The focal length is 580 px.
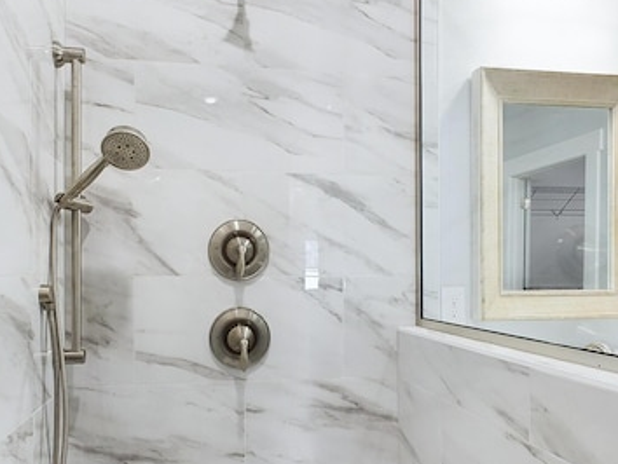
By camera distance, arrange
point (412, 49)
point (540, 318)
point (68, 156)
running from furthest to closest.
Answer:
point (412, 49), point (68, 156), point (540, 318)

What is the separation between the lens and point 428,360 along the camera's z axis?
4.62 ft

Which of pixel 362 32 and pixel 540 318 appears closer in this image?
pixel 540 318

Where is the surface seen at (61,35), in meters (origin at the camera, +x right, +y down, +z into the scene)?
(-0.63, -0.49, 1.46)

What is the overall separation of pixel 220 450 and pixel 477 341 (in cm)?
72

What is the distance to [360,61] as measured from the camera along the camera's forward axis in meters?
1.67

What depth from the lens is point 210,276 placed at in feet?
4.99

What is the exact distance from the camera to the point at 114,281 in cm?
146

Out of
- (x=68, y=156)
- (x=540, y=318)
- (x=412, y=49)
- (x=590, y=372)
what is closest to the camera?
(x=590, y=372)

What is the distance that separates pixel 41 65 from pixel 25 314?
1.78ft

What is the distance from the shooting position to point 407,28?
1.71 metres

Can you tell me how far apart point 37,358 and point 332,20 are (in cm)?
117

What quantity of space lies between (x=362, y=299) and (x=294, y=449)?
45cm

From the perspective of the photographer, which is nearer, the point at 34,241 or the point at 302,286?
the point at 34,241

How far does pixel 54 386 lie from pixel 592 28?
130cm

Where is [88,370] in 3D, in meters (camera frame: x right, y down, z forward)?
(-0.57, 0.36, 1.43)

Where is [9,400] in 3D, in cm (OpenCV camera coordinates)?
(-53, 30, 96)

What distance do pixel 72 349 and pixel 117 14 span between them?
867 millimetres

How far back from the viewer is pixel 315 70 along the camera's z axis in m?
1.63

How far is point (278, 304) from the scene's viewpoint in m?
1.56

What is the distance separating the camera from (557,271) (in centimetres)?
114

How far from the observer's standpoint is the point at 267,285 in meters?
1.56

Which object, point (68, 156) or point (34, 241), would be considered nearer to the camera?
point (34, 241)
